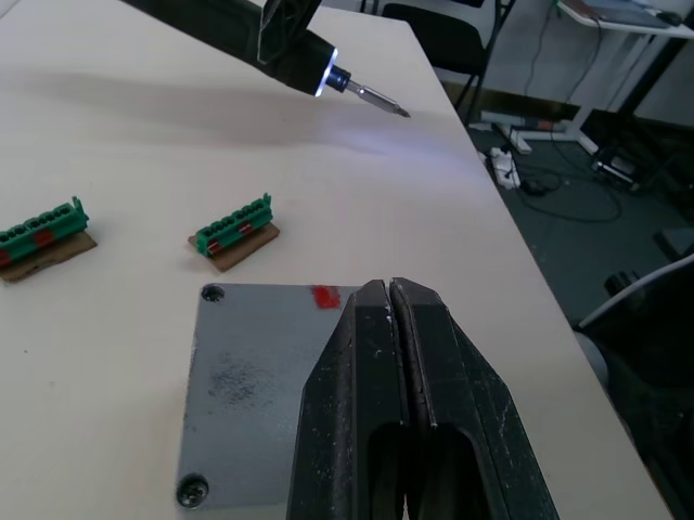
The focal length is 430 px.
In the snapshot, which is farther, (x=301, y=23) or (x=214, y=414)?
(x=301, y=23)

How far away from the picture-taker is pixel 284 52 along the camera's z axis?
0.252 meters

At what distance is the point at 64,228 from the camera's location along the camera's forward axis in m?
0.198

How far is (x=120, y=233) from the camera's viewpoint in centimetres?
21.5

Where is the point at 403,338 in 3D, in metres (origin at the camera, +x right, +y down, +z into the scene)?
(0.009, 0.013, 0.071)

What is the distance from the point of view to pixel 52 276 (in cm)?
19.2

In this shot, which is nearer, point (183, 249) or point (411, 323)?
point (411, 323)

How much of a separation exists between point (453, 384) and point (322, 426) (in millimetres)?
20

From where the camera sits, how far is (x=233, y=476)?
0.105m

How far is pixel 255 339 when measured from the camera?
130 mm

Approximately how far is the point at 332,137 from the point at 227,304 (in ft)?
0.629

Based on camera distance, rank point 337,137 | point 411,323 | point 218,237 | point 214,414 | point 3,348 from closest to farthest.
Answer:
point 411,323
point 214,414
point 3,348
point 218,237
point 337,137

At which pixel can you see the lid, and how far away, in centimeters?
(255,369), 12.3 centimeters

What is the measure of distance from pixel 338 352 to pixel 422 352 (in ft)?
0.044

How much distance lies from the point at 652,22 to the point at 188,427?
1.938 meters

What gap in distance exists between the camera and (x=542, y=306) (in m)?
0.235

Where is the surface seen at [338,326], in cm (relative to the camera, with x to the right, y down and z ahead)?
(-0.2, 1.2, 7.9)

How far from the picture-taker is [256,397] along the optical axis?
0.118 metres
